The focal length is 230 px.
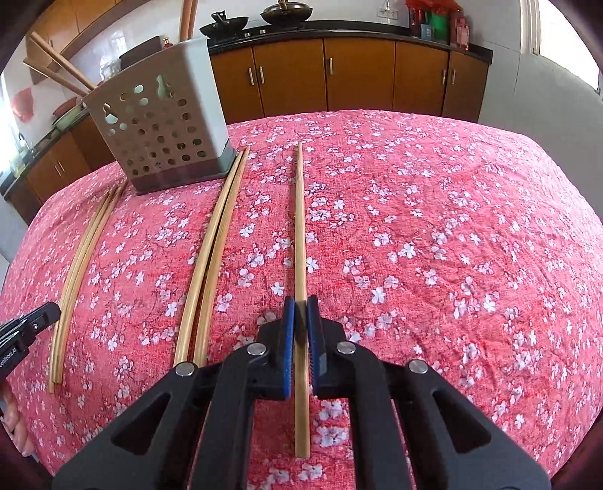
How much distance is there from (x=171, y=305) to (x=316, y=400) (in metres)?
0.107

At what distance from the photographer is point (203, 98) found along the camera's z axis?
15.5cm

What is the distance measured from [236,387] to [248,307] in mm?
76

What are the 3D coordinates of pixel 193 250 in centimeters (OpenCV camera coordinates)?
(-8.0, 0.4, 16.0)

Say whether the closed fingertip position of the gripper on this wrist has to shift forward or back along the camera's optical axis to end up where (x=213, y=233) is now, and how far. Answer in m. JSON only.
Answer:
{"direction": "forward", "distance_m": 0.035}

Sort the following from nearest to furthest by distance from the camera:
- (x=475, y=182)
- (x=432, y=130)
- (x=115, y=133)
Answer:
(x=115, y=133), (x=475, y=182), (x=432, y=130)

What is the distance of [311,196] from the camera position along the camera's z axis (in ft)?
0.606

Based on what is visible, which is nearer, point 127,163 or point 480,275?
point 480,275

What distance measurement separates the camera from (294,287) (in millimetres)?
136

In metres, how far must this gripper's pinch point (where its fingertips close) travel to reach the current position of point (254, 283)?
0.034

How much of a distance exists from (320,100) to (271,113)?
0.980 ft

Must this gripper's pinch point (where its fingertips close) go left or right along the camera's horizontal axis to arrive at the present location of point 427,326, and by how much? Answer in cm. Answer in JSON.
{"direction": "right", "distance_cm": 7.0}

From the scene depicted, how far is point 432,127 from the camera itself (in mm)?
270

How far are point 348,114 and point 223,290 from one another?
0.289 m

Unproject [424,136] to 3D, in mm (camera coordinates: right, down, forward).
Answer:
(161, -141, 248)

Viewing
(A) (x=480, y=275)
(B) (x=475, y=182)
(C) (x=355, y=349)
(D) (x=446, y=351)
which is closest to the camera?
(C) (x=355, y=349)

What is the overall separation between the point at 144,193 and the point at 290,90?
1.188 metres

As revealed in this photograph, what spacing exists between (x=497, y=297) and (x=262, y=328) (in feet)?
0.489

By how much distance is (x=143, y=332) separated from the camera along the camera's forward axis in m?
0.121

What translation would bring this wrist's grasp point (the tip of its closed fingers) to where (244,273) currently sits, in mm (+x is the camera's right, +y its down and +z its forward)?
(-37, -18, 16)

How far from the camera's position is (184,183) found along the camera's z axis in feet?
0.715

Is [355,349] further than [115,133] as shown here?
No

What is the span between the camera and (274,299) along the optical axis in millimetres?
132

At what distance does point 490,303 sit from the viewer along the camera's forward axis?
11.0 cm

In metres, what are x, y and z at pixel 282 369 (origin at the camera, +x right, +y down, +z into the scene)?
(-0.006, 0.040, 0.067)

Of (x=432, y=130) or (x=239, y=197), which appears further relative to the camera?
(x=432, y=130)

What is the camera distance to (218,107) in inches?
7.51
